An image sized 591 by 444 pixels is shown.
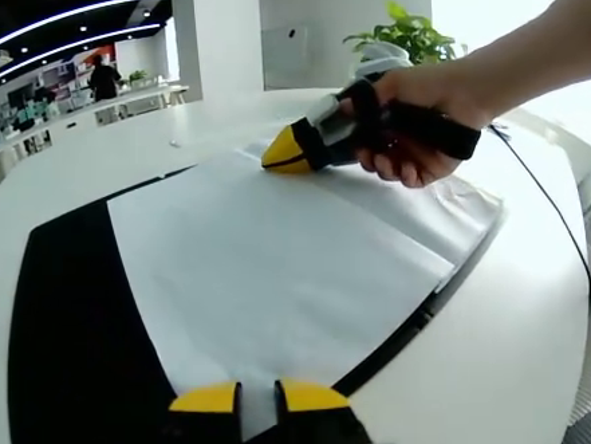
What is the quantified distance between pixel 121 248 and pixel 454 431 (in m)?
0.261

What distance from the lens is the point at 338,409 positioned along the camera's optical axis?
0.255ft

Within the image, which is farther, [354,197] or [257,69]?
[257,69]

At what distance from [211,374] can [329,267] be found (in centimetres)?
9.7

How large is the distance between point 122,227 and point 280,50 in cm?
358.5

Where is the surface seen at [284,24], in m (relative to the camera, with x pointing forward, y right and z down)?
(2.889, -0.037, -2.456)

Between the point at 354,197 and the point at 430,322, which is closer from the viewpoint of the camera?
the point at 430,322

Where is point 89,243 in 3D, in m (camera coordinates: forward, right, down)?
(0.207, -0.186, 0.015)

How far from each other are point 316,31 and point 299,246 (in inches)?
130.24

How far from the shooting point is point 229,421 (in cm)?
7.0

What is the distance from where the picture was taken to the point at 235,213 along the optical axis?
235mm

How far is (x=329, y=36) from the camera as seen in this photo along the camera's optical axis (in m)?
2.609

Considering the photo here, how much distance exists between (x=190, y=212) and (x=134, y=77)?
17.149 ft

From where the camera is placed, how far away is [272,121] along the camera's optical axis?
1.880 ft

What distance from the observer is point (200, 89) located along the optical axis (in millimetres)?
2498

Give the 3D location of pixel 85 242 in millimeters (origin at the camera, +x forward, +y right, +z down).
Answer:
(208, -193, 14)

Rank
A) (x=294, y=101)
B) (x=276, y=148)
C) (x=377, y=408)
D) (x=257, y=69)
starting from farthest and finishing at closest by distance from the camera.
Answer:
(x=257, y=69), (x=294, y=101), (x=276, y=148), (x=377, y=408)

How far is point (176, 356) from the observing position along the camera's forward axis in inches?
4.84

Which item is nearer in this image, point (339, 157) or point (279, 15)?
point (339, 157)

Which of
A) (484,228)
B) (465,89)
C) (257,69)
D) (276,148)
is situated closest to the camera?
(465,89)

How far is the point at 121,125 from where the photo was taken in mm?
715

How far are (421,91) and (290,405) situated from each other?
0.240 m

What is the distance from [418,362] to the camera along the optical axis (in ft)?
0.418
